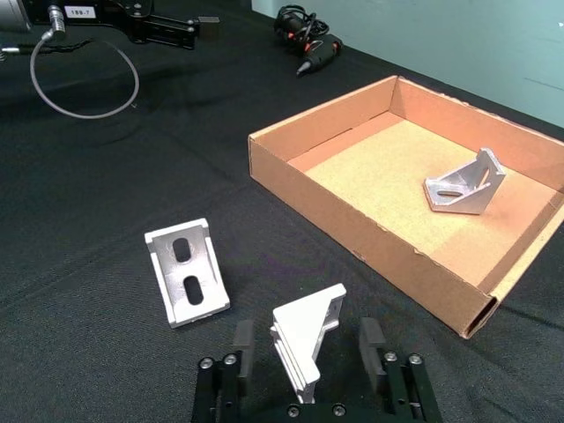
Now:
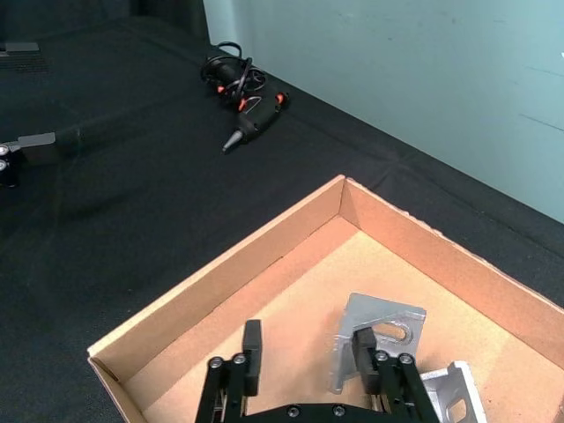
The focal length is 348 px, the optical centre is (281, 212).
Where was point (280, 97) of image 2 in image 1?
[335, 45]
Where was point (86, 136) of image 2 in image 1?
[188, 64]
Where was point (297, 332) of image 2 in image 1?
[369, 163]
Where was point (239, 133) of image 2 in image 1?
[308, 63]
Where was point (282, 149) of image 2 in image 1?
[340, 77]
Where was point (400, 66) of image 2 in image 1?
[423, 44]
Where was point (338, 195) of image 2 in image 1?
[390, 92]
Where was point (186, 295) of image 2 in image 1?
[300, 123]
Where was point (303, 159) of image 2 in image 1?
[357, 83]
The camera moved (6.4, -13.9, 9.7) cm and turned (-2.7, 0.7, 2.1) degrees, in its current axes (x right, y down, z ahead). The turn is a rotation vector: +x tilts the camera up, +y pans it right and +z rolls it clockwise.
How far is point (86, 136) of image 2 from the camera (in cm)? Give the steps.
Match in image 1: (188, 64)
Lens distortion: small
Corrected for the turn = (188, 64) rotated by (2.7, -0.7, -2.1) degrees = (176, 47)
Disparity in x = 176 - 86 = 90 px
Pixels from centre = 176 - 281 = -105 px
Depth = (focal length · move right - pixels from centre · move ahead) / disparity = (348 · 6.4 - (-105) · 9.7) / 90 = (2227.2 - (-1018.5)) / 90 = 3245.7 / 90 = 36.1 cm
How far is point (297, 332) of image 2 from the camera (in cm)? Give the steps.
Match in image 1: (369, 163)
Lens distortion: small
Corrected for the turn = (369, 163) rotated by (2.7, -0.7, -2.1) degrees = (363, 143)
Disparity in y = 143 - 332 = -189 px
Pixels from centre = 143 - 212 = -69 px
Depth = (focal length · move down - pixels from centre · move ahead) / disparity = (348 · (-13.9) - (-69) · 9.7) / (-189) = (-4837.2 - (-669.3)) / (-189) = -4167.9 / (-189) = 22.1 cm
